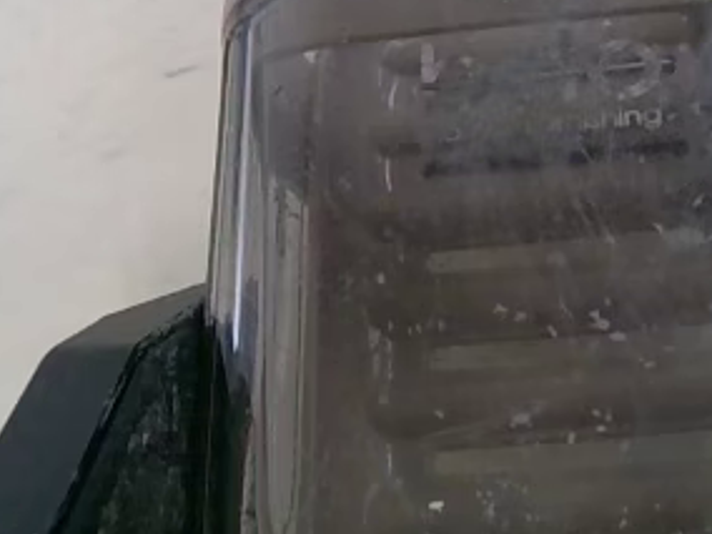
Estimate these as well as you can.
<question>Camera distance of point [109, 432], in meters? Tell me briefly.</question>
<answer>Point [109, 432] lies at roughly 0.074m from the camera.</answer>
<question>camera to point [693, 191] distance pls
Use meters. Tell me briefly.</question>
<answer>Along the camera's viewing axis, point [693, 191] is 0.082m out.</answer>
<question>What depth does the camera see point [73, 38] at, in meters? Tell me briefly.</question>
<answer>The range from the camera to point [73, 38] is 0.191m.</answer>
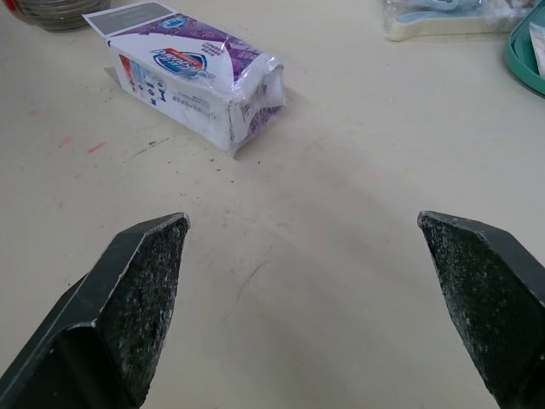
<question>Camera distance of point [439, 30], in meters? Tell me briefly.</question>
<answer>Point [439, 30] lies at roughly 0.294m from the camera.</answer>
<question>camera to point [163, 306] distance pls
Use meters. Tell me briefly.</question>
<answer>Along the camera's viewing axis, point [163, 306] is 0.081m out.</answer>
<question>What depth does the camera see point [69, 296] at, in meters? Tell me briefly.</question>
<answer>The range from the camera to point [69, 296] is 0.060m.</answer>
